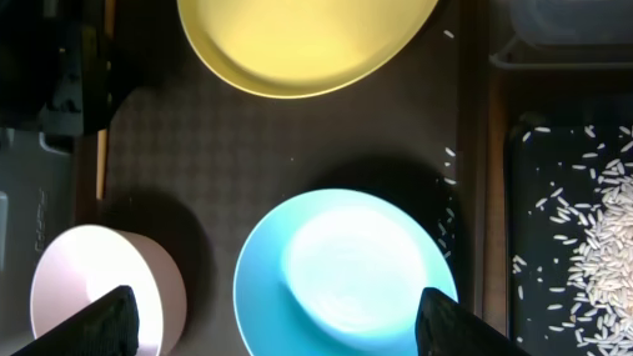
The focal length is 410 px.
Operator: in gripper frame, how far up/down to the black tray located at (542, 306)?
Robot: Down: 3.3 inches.
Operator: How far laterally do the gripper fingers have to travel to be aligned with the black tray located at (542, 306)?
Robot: Right: 5.7 inches.
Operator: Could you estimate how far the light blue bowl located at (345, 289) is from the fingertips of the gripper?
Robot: 6.7 inches.
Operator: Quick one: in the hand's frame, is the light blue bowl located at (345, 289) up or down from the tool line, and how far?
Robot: Down: 3.9 inches.
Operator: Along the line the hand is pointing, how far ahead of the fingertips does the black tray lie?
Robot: 3.8 inches.
